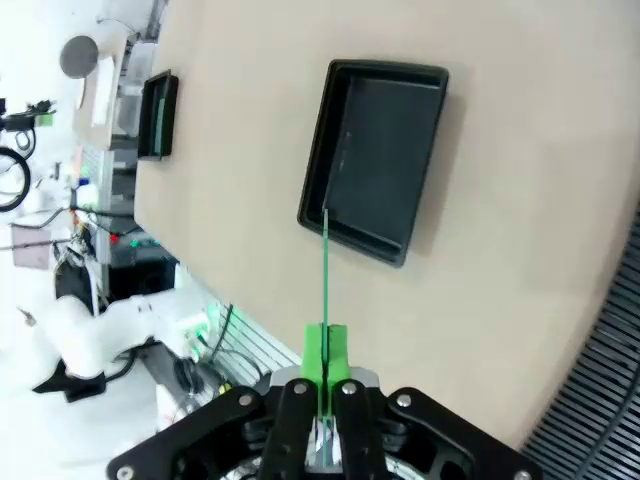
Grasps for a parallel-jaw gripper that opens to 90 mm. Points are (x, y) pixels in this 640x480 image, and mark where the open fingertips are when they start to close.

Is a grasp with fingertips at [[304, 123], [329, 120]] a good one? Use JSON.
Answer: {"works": false, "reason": "finger_hits_object"}

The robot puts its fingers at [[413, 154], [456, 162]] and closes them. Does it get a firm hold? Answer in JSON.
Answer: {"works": true}

